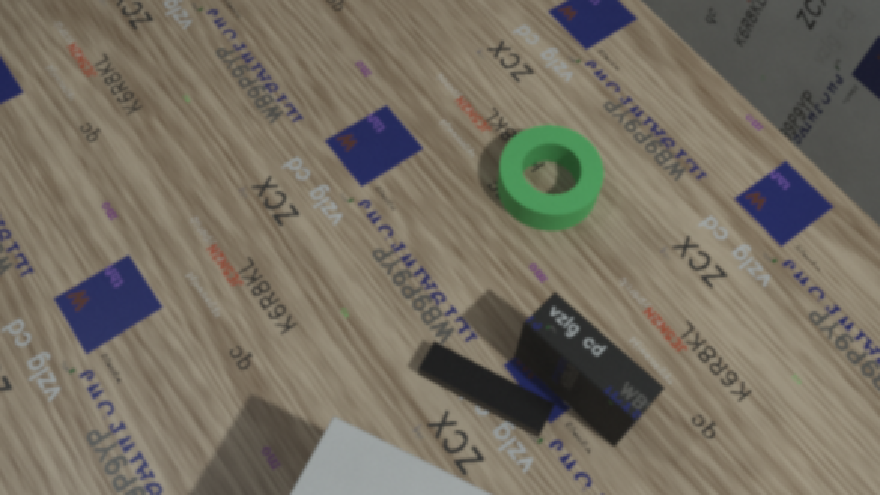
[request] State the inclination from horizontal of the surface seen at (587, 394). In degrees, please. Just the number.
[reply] 90
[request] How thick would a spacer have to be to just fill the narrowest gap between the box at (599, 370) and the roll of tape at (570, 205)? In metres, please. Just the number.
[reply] 0.057
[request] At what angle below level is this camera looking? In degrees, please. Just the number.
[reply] 64
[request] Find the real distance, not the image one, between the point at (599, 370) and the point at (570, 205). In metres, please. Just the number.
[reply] 0.105
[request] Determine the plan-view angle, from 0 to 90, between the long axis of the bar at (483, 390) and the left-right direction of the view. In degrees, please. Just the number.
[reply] 29
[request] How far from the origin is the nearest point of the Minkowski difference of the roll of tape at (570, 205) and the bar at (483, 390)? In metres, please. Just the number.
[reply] 0.085
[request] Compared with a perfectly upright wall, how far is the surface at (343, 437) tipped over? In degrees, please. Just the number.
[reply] 90
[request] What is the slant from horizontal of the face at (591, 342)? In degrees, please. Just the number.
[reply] 0
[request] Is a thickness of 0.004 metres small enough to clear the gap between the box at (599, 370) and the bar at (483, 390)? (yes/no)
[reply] Yes
